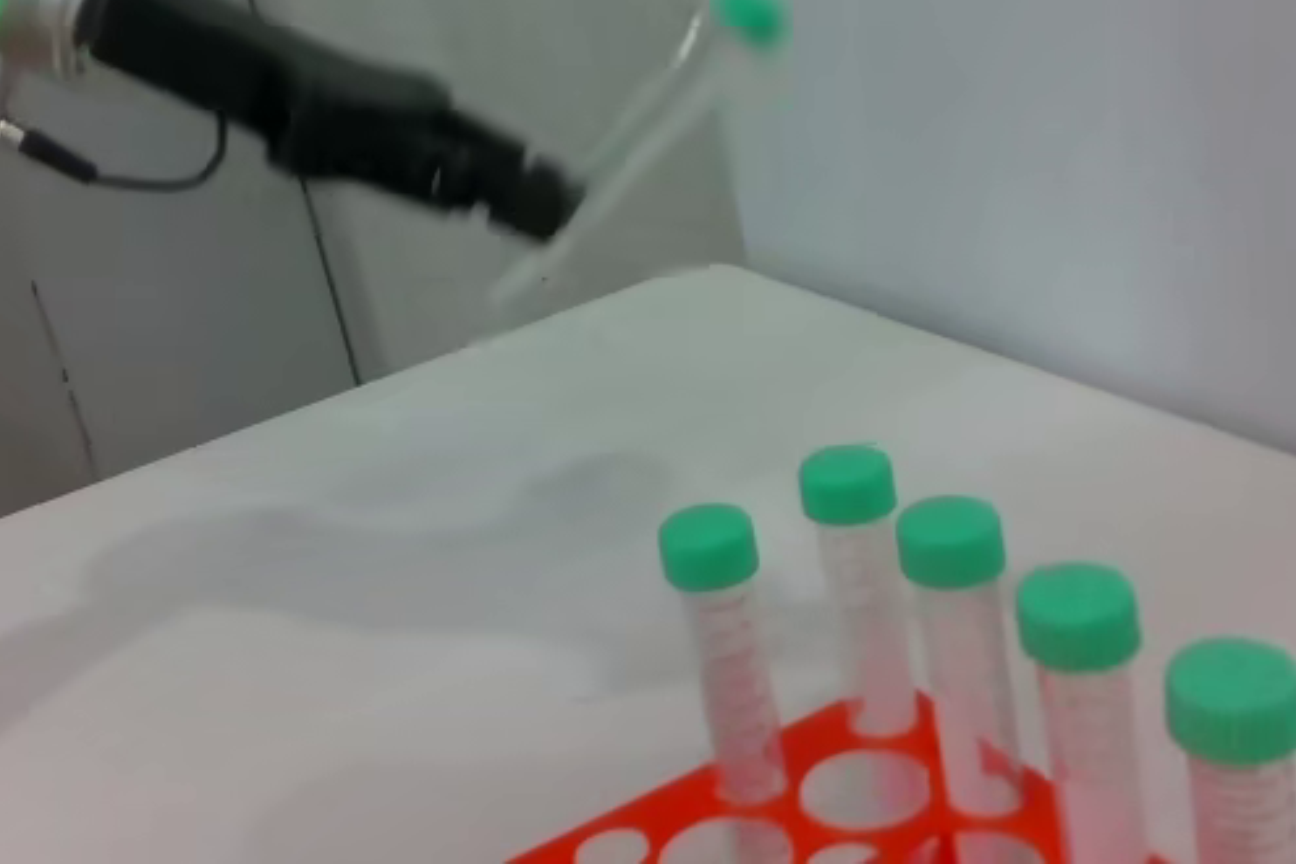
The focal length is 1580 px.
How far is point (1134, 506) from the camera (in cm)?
56.4
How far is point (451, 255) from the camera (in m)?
1.411
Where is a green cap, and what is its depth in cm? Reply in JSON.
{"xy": [1231, 687], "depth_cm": 23.8}
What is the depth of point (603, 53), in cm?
107.0
